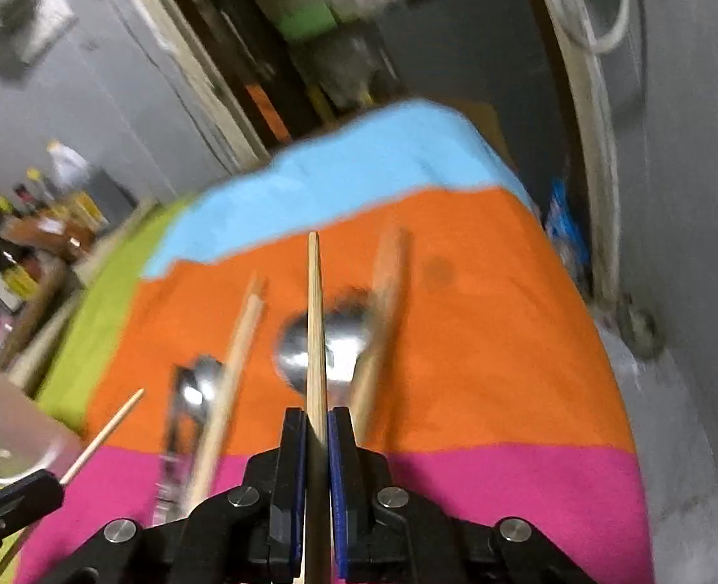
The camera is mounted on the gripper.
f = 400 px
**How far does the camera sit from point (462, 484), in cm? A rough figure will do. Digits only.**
13

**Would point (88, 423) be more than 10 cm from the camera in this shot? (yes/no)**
Yes

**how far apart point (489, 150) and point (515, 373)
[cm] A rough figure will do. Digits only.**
25

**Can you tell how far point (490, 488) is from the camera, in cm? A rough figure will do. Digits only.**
12

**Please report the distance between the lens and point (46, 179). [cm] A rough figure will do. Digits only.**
73

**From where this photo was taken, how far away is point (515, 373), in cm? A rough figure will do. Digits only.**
16

